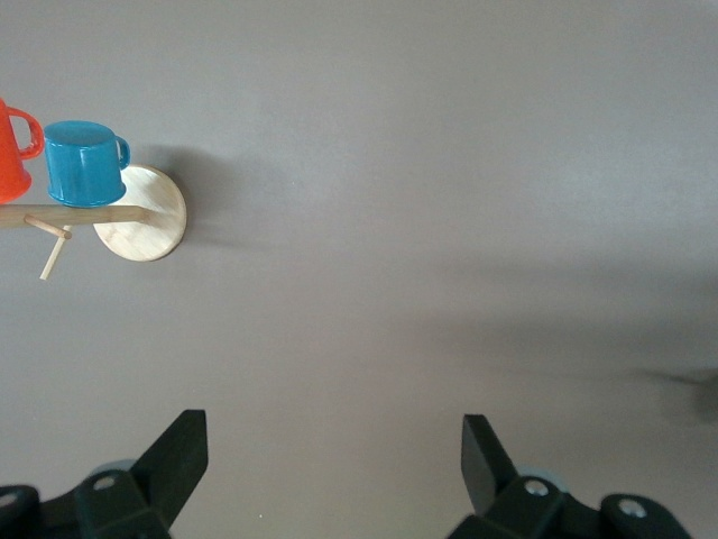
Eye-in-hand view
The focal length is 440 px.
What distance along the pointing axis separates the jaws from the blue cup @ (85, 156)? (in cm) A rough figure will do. 28 centimeters
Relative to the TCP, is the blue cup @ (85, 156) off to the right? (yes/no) No
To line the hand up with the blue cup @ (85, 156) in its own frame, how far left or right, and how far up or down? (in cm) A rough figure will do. 27 centimeters left, 16 centimeters up
